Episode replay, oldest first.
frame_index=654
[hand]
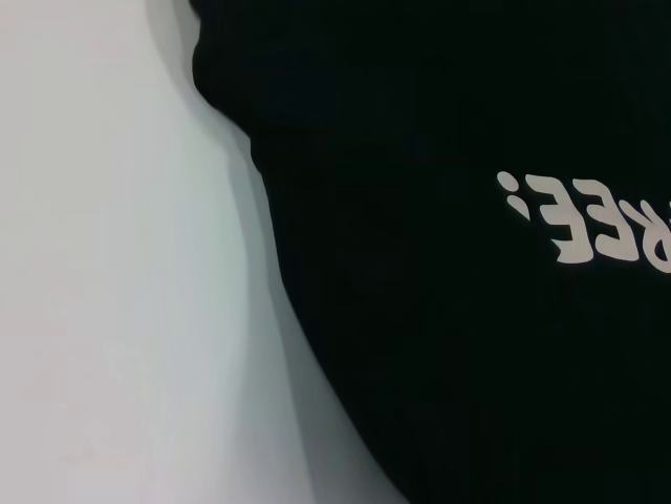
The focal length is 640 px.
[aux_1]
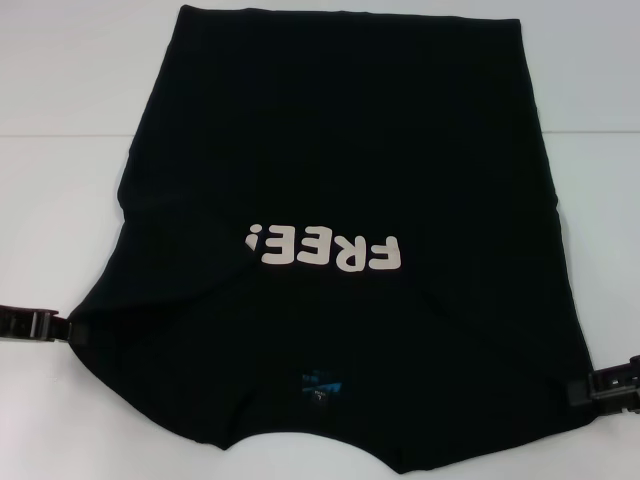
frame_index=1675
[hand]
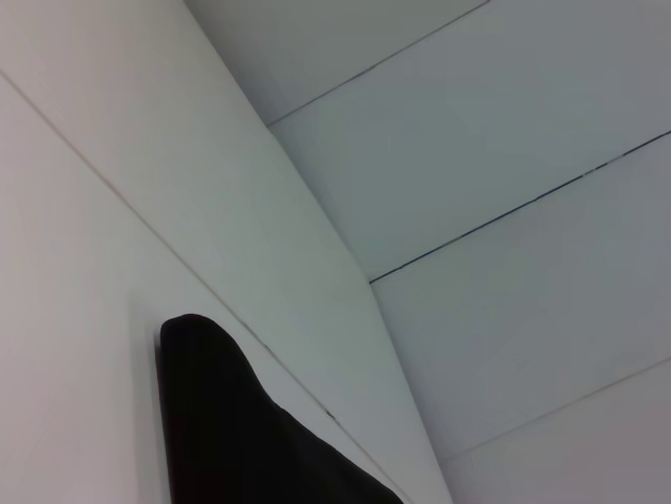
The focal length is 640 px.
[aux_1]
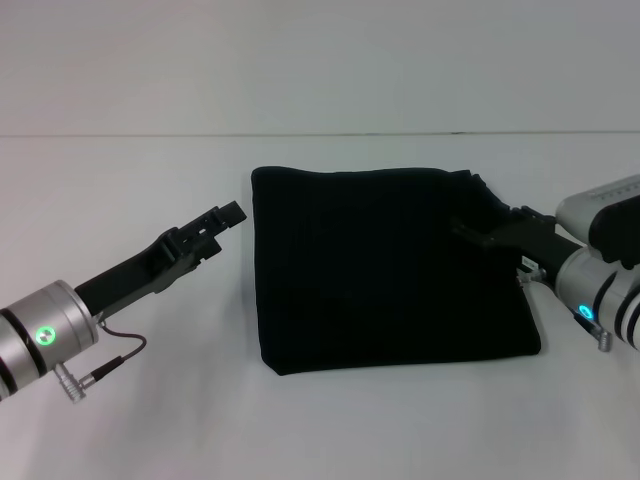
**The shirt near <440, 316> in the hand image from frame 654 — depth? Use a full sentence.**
The camera is separated from the shirt near <440, 316> in the hand image from frame 654 by 26.1 centimeters.

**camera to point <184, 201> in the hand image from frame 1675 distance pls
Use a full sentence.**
Measured from the camera, point <184, 201> in the hand image from frame 1675 is 45.7 centimeters away.

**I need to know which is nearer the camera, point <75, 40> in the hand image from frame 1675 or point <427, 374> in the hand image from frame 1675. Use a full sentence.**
From the camera's viewpoint, the closer of point <75, 40> in the hand image from frame 1675 and point <427, 374> in the hand image from frame 1675 is point <75, 40> in the hand image from frame 1675.

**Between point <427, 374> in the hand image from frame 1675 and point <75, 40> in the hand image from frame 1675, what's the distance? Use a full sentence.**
Going straight from point <427, 374> in the hand image from frame 1675 to point <75, 40> in the hand image from frame 1675 covers 79.3 centimeters.

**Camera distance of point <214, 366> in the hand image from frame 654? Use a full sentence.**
Seen from the camera, point <214, 366> in the hand image from frame 654 lies at a depth of 21.8 centimeters.

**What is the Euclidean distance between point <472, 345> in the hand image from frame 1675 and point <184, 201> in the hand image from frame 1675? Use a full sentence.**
As the crow flies, point <472, 345> in the hand image from frame 1675 to point <184, 201> in the hand image from frame 1675 is 71.2 centimeters.

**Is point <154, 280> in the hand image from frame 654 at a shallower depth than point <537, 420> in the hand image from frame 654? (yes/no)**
yes

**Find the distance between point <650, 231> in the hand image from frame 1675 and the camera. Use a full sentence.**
Point <650, 231> in the hand image from frame 1675 lies at roughly 104.0 centimeters from the camera.

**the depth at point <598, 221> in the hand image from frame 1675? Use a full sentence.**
The z-distance from the camera to point <598, 221> in the hand image from frame 1675 is 109.0 centimeters.

